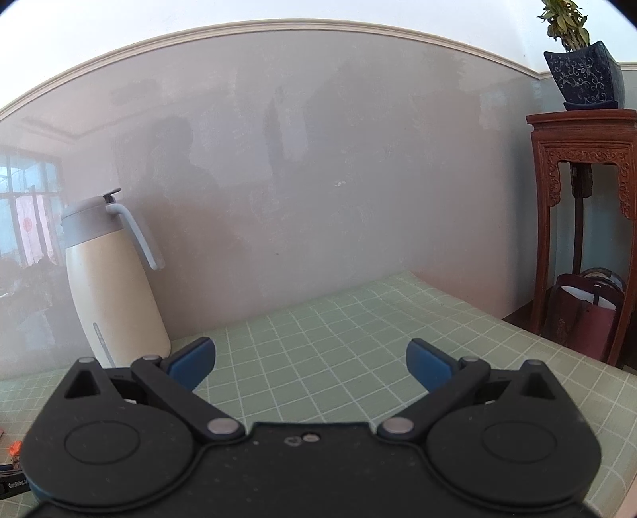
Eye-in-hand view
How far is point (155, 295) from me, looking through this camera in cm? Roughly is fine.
47 cm.
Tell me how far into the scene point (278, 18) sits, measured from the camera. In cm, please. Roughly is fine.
42 cm.
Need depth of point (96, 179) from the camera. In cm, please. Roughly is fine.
39 cm.
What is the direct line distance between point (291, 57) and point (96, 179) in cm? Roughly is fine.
42 cm.
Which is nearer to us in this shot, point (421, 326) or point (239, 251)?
Point (421, 326).
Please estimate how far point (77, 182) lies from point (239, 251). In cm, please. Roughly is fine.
33 cm.
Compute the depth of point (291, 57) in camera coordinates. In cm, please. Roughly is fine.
45 cm.
